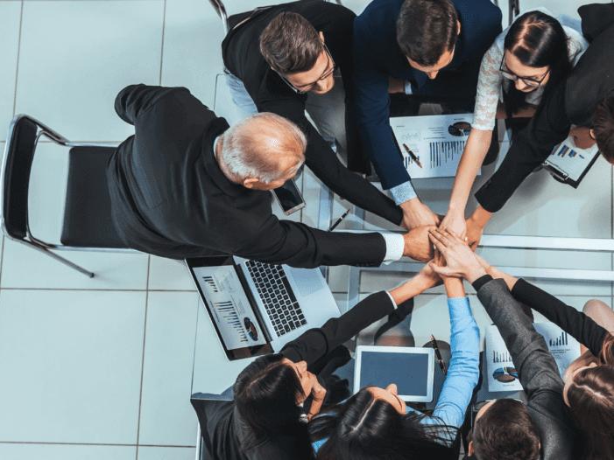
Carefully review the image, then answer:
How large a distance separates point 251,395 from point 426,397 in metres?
0.58

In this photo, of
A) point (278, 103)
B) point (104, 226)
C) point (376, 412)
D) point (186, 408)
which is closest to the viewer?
point (376, 412)

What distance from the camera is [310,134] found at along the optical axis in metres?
1.82

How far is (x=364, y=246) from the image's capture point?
1.76 metres

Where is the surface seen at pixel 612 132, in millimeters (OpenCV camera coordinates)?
(899, -287, 1485)

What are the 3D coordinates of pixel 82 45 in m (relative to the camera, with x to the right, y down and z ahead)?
(-1.29, -1.06, 2.91)

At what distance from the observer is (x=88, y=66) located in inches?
113

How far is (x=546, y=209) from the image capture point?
2044mm

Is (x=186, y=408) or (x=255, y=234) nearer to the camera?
(x=255, y=234)

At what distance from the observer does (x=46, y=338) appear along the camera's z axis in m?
2.67

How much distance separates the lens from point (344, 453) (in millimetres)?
1363

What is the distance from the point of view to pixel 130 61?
9.40 ft

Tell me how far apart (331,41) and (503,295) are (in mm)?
1062

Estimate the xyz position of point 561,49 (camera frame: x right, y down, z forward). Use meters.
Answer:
(0.80, -0.57, 1.59)

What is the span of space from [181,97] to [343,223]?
79 centimetres

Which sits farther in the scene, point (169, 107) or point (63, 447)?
point (63, 447)

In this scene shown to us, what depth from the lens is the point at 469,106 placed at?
1923mm

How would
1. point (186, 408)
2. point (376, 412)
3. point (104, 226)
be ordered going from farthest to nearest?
point (186, 408)
point (104, 226)
point (376, 412)

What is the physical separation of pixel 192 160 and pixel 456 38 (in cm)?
92

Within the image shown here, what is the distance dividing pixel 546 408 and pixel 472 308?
0.46 metres

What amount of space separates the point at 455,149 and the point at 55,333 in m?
2.21

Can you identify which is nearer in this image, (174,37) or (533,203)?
(533,203)

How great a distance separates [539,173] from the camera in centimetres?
202
